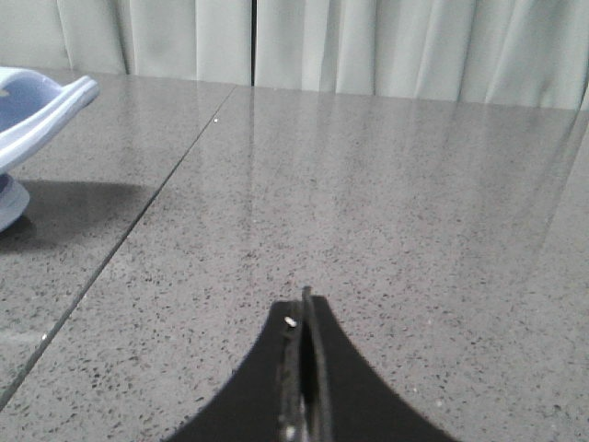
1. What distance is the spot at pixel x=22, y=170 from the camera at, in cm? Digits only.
38.2
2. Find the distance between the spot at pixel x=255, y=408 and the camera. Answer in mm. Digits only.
69
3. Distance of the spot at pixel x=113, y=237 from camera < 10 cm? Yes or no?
No
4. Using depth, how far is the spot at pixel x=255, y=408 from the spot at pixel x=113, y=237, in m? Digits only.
0.255
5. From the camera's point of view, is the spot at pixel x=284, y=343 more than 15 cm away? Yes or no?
No
